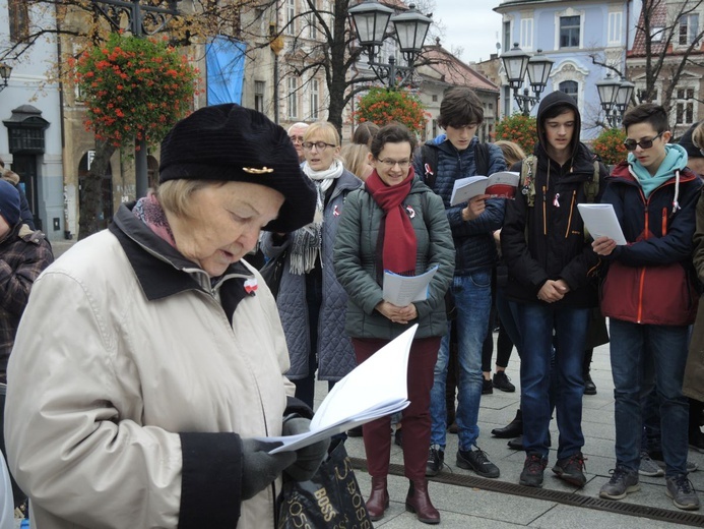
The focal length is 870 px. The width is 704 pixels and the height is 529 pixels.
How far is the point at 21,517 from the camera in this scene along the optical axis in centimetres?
342

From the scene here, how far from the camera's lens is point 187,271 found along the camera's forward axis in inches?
80.1

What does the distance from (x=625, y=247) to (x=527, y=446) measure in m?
1.37

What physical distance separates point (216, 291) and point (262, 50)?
35.6 m

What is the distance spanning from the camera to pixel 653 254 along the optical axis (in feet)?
15.8

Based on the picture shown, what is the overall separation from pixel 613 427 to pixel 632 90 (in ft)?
71.8

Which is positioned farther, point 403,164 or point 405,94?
point 405,94

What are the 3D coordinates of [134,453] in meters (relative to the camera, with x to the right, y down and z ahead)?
(-0.46, 0.40, 1.85)

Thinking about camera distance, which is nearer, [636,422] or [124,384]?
[124,384]

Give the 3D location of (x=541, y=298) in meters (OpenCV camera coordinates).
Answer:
(1.12, 0.20, 5.13)

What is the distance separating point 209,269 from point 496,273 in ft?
13.4

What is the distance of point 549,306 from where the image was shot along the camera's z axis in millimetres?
5211

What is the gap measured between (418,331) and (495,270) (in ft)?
4.29

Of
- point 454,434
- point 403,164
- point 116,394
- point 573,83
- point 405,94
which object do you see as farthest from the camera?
point 573,83

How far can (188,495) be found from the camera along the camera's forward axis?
6.18ft

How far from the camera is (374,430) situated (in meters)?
4.80

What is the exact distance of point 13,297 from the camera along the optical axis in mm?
4367

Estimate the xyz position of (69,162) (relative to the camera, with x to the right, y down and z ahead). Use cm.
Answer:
(-946, -342, 2916)

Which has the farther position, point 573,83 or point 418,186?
point 573,83

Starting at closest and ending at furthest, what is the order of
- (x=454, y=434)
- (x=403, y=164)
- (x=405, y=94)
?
(x=403, y=164), (x=454, y=434), (x=405, y=94)

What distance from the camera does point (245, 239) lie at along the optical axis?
85.3 inches

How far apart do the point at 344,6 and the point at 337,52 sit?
977 mm

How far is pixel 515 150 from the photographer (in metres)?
7.70
